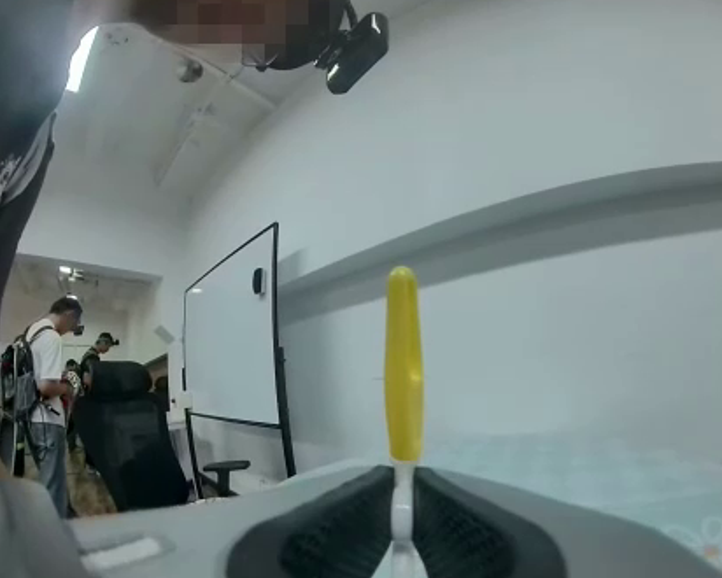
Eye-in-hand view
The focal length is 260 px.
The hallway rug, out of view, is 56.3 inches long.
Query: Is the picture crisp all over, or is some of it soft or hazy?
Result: The picture is somewhat soft, with a hazy, washed-out patch toward the lower right.
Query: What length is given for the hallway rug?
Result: The hallway rug is given as 56.3 inches long.
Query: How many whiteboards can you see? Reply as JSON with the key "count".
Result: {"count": 1}
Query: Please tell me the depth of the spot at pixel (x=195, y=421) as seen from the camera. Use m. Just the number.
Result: 2.54
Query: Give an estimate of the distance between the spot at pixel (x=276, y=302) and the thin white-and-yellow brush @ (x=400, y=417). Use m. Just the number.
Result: 1.23
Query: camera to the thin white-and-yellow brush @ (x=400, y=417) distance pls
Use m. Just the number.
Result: 0.10
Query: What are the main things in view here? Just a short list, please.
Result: Gripper, yellow-and-white object, whiteboard, office chair, people, backpack
